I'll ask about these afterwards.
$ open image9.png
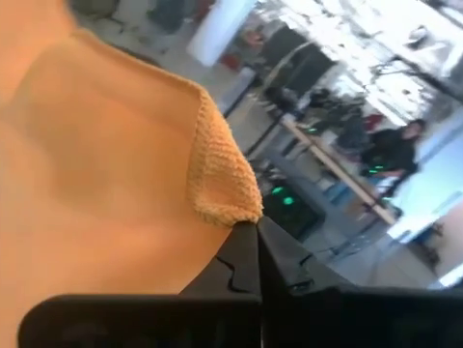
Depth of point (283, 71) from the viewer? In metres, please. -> 2.88
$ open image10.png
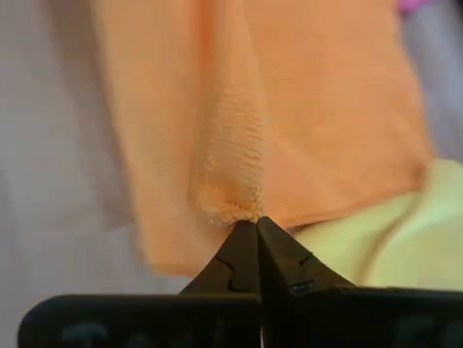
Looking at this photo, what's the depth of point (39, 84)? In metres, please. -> 0.17
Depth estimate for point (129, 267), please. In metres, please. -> 0.17
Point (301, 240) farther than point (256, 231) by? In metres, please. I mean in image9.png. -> 2.52
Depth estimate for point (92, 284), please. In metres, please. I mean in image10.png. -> 0.16
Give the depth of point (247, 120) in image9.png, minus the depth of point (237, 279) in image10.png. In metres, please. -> 3.48
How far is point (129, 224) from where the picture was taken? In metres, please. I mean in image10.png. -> 0.18
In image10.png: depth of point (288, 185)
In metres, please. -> 0.21
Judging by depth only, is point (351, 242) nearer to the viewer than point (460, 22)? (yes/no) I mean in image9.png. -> Yes
